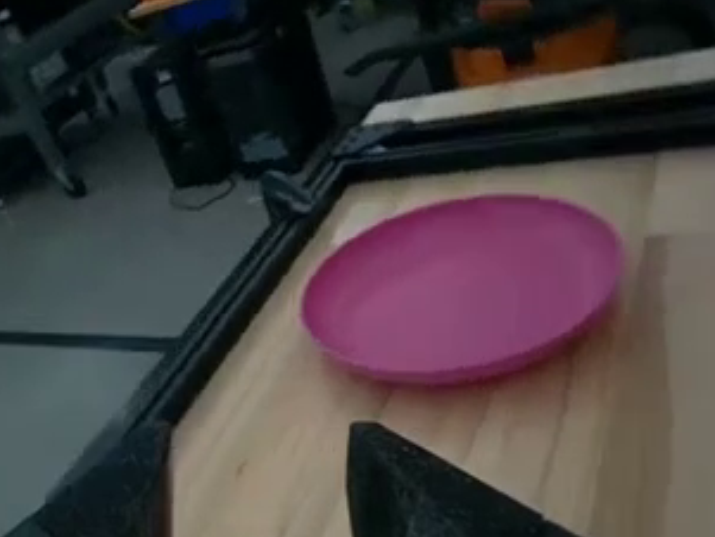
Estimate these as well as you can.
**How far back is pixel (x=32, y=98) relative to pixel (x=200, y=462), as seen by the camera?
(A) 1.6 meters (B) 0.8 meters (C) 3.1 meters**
C

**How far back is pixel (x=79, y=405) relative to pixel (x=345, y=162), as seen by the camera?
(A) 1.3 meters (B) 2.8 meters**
A

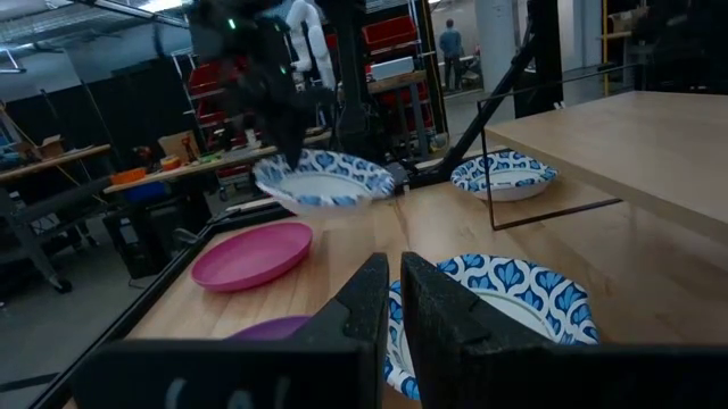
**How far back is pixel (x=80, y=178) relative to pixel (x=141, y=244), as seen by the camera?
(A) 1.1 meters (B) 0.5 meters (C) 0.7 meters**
C

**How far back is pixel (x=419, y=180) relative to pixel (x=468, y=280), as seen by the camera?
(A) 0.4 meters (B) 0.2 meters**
A

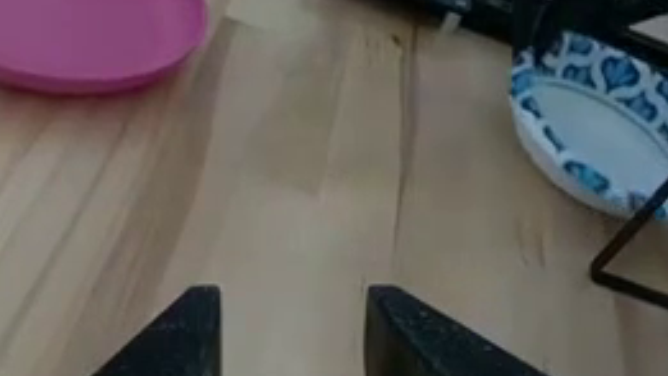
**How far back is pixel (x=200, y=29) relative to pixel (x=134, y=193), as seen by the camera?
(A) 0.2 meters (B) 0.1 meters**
B

